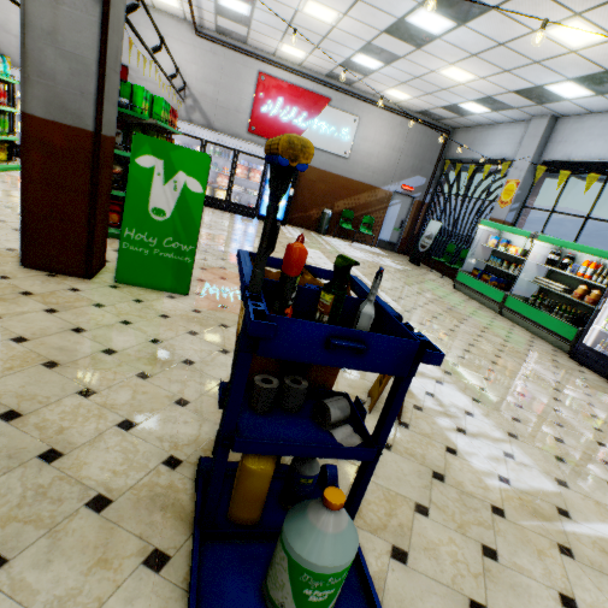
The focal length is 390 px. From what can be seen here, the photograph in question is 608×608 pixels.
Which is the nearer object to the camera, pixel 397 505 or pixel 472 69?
pixel 397 505

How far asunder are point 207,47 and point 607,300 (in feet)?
42.6

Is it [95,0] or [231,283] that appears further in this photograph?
[231,283]

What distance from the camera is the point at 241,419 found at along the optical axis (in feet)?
5.74

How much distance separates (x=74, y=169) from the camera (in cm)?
422

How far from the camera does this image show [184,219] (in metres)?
4.80

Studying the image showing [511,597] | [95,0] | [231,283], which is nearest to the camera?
[511,597]

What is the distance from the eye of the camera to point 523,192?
35.5 feet

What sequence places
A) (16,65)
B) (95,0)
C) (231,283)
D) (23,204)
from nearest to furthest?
(95,0) → (23,204) → (231,283) → (16,65)

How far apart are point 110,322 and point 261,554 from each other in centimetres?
279

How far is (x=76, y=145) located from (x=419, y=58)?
8402 mm

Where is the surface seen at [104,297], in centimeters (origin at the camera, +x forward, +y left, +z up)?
(424, 212, 4)

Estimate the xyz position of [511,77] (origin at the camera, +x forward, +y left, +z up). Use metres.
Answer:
(8.84, -4.64, 5.00)

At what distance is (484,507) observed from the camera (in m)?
2.53

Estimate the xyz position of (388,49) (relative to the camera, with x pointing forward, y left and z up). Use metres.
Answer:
(9.58, -2.03, 5.95)

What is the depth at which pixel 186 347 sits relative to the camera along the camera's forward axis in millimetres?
3652

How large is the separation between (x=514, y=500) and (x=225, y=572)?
222 centimetres

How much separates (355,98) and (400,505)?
47.2 ft

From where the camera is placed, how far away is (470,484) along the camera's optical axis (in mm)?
2732

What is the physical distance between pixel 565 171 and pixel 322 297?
34.0 ft

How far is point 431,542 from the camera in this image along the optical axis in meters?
2.13

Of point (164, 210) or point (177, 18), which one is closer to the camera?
point (164, 210)

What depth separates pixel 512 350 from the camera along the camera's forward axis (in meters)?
6.61
